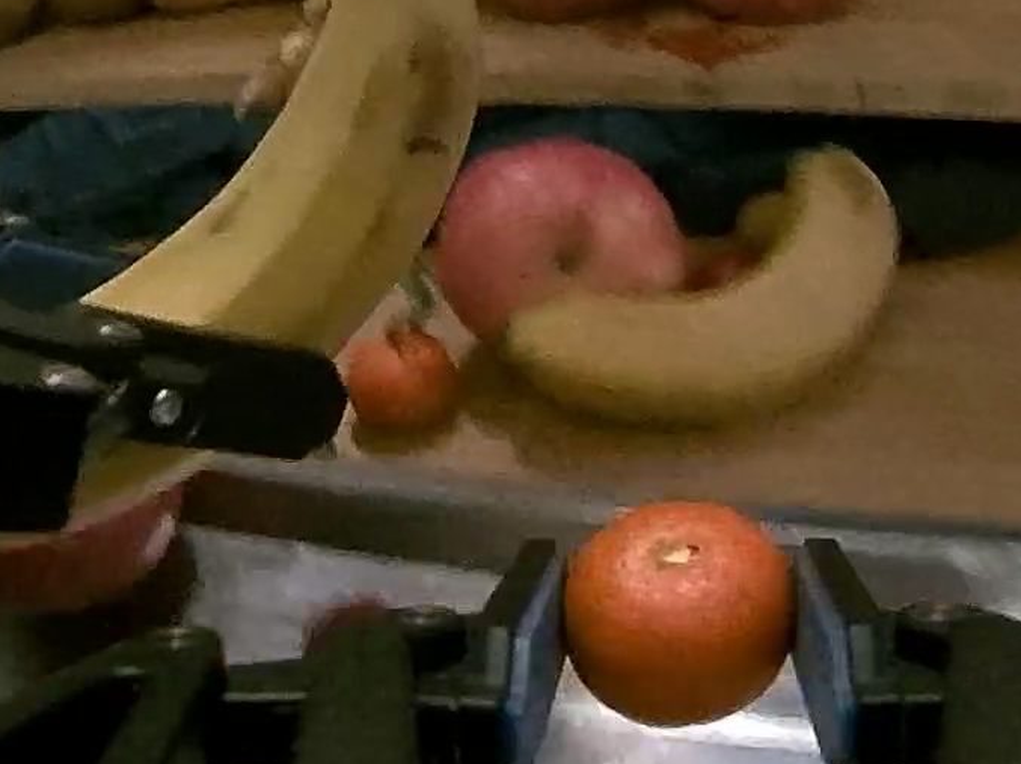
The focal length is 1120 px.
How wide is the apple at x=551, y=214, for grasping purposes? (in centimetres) 4.2 cm
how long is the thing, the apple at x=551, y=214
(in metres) 0.065 m
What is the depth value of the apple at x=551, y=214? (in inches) 11.4 in
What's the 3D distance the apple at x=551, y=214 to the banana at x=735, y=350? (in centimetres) 6.0 cm
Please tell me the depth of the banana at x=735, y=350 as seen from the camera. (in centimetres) 28.2 cm
